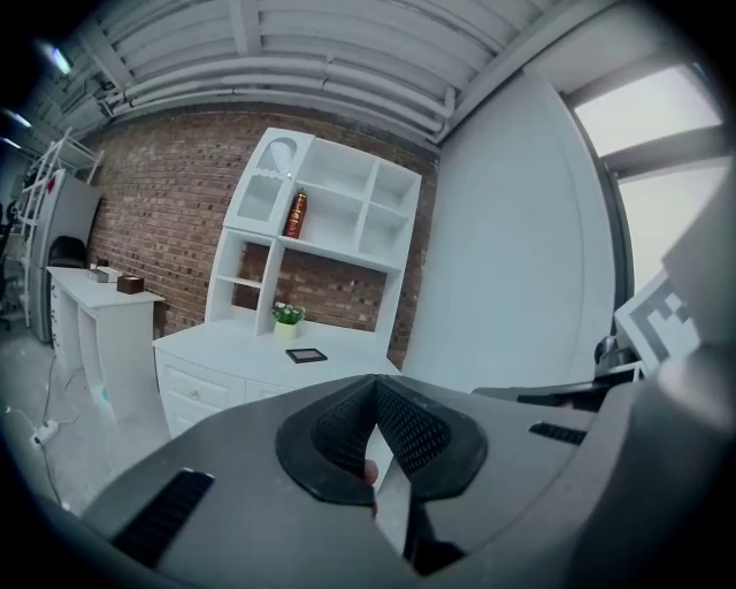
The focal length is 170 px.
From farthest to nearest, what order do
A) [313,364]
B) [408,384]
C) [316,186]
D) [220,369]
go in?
[316,186] > [313,364] > [220,369] > [408,384]

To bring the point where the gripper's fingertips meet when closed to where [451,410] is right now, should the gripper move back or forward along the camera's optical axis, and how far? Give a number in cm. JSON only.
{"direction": "back", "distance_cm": 4.9}

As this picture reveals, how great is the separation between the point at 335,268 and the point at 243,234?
594 mm

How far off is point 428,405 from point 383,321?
1.008 m

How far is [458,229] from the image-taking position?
103.5 centimetres

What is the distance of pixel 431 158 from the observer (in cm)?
135.4

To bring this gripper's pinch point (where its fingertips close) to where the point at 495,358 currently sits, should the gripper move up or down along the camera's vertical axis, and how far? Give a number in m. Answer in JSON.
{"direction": "down", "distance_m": 0.228}

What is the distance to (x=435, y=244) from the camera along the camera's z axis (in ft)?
4.121

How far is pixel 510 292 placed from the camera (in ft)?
2.074

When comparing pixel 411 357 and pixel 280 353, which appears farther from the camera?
pixel 411 357

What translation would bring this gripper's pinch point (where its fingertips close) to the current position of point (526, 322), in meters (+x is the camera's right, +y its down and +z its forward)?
(0.591, 0.060, 0.426)

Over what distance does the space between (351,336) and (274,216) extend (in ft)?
2.721

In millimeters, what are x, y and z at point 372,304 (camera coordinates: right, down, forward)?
(4, 78, 1228)

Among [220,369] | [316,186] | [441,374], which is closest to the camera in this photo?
[220,369]

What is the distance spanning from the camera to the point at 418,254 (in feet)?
4.353

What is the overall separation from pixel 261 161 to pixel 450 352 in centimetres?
148.1

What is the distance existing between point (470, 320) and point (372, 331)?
2.063 feet

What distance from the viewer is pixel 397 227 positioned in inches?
44.08

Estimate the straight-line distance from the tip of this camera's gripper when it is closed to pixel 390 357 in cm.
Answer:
126.5

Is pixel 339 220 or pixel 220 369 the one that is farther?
pixel 339 220

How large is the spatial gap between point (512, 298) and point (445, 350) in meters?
0.472

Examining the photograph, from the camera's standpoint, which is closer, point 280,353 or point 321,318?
point 280,353

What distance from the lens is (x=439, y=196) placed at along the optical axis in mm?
1301

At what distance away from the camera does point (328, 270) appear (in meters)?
1.137

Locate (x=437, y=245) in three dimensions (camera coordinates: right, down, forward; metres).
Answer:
(0.495, -0.359, 1.228)

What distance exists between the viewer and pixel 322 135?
3.538 feet

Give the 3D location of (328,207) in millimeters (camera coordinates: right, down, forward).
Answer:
(-276, -552, 1029)
